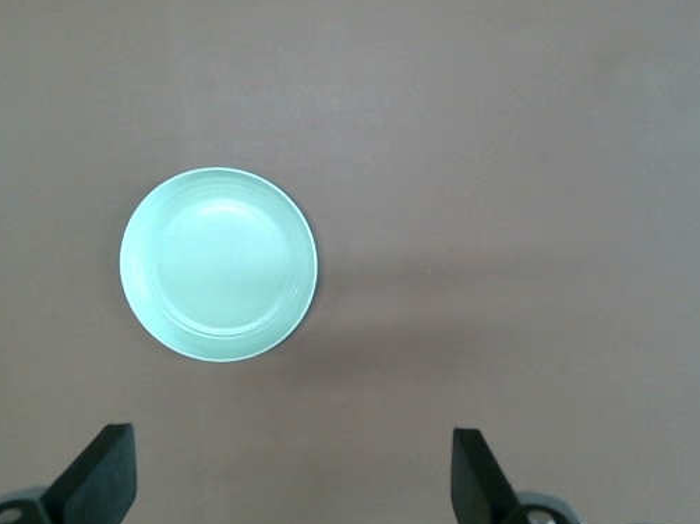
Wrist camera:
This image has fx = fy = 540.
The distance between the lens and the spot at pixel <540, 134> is 55.1 cm.
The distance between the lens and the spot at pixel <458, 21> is 53.2 cm.
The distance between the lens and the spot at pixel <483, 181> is 55.7 cm.
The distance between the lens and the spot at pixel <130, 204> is 55.1 cm.
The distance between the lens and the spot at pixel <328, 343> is 57.8 cm.
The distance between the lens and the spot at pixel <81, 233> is 55.5 cm.
